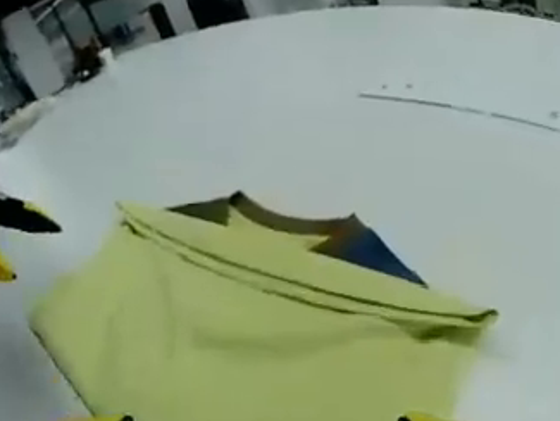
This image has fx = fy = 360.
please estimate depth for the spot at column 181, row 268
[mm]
296 millimetres
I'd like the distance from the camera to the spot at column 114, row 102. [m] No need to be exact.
0.85 metres
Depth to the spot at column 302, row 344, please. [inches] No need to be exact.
8 inches
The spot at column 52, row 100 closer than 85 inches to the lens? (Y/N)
Y
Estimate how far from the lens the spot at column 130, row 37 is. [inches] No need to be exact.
206 inches
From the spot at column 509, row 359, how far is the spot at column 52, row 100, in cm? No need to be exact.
171 centimetres
